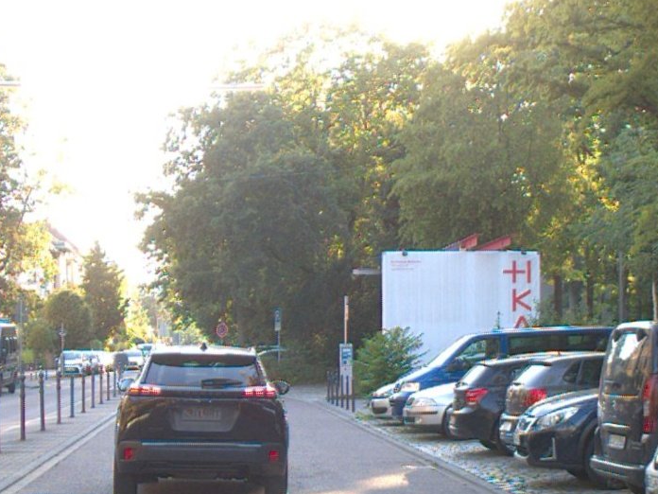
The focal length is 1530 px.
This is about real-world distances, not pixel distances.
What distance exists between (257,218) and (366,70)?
1302 cm

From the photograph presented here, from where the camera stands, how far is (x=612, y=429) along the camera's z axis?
1543 centimetres

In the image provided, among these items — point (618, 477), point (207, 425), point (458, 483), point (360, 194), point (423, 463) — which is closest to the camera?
point (207, 425)

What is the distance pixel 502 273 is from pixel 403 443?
13.4 metres

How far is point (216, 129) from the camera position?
237ft

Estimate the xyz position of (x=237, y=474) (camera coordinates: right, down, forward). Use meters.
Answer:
(-0.86, 2.05, 14.33)

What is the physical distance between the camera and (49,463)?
20.3 meters

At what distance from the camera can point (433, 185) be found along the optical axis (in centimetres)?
5073

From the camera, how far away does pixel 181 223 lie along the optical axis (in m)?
69.0

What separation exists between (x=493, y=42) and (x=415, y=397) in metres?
6.81

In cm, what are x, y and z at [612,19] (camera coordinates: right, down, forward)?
(475, -362, 2622)

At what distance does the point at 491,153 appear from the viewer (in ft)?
161

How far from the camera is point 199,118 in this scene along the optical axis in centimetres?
7044

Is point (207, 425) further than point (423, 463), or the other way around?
point (423, 463)

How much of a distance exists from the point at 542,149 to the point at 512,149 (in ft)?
9.00

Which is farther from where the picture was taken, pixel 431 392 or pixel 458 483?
pixel 431 392

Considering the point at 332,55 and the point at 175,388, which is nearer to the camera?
the point at 175,388

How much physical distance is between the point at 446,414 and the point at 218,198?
41.3 m

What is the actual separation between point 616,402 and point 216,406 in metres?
4.11

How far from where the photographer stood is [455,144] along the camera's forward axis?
49.8 metres

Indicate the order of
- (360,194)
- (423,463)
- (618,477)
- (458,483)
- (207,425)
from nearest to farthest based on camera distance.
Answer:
(207,425), (618,477), (458,483), (423,463), (360,194)

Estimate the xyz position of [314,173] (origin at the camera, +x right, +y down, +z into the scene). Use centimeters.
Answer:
(-69, -316, 6972)

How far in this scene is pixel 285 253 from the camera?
6881 centimetres
